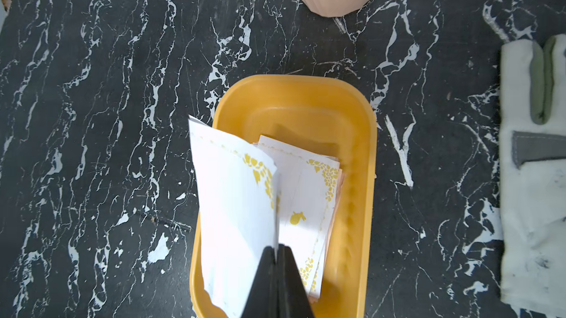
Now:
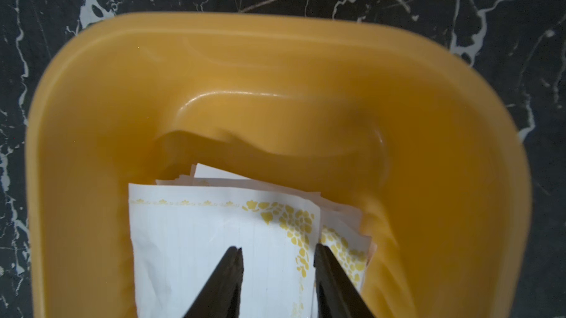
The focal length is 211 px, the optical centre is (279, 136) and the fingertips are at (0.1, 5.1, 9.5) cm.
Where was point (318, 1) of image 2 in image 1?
[317, 71]
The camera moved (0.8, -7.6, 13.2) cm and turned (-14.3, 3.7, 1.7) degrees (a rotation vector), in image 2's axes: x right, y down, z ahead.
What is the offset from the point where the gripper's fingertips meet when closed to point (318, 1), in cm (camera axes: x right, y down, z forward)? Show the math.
Same point in image 1: (317, 71)
Lens distortion: small
Without the rotation = (317, 71) rotated by (14.3, -3.7, -1.7) degrees = (304, 7)
Disparity in x = 304 − 318 = -14 px
Pixels from centre = 304 − 279 = 25 px
Depth = (focal length × move right − pixels from centre × move ahead) / disparity = (211 × 0.8 − 25 × 13.2) / (-14) = (168.8 − 330) / (-14) = -161.2 / (-14) = 11.5 cm
Right of the camera ≈ 2.1 cm
Down from the camera ≈ -6.9 cm
Offset = (right, down, depth) − fingertips = (2.1, -6.9, 11.5) − (0.1, 5.1, 9.5) = (2.0, -12.0, 2.0) cm
Is that point where the fingertips would close? no
